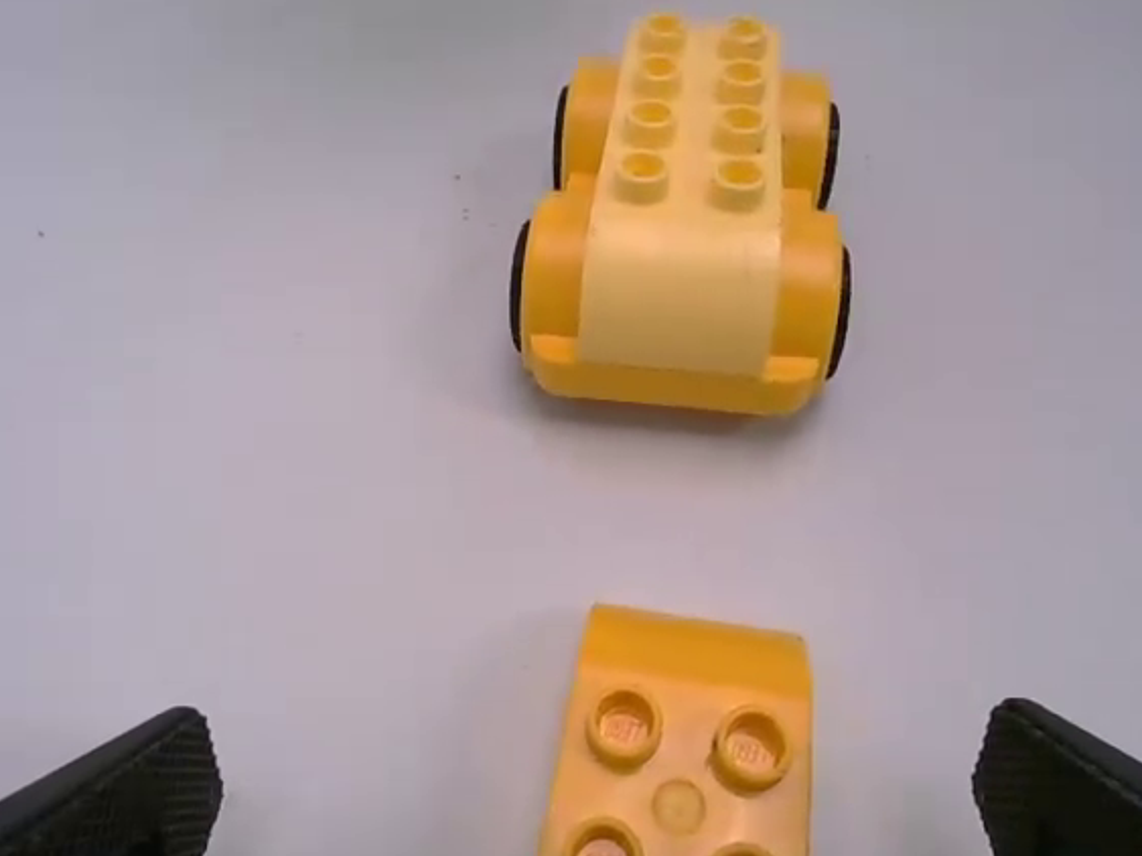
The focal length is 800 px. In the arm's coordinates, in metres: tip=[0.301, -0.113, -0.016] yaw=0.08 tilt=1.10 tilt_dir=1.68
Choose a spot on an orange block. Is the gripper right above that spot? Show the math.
Orange block: at (680, 806)
Where the gripper would land: (601, 758)
Offset right in the picture ≈ 0.010 m
Offset up in the picture ≈ -0.006 m
Picture right, in the arm's axes = (cos(yaw), sin(yaw)) = (cos(0.08), sin(0.08)) = (0.997, 0.080)
Picture up, in the arm's axes = (-sin(yaw), cos(yaw)) = (-0.080, 0.997)
Move = offset right · picture right + offset up · picture up = 0.010 · (0.997, 0.080) + (-0.006) · (-0.080, 0.997) = (0.010, -0.005) m
Target = tip + move = (0.301, -0.113) + (0.010, -0.005) = (0.311, -0.118) m
Length of the move = √(0.010² + (-0.005)²) = 0.011 m
Lined up (within 0.02 m)? 0.011 < 0.02, so yes
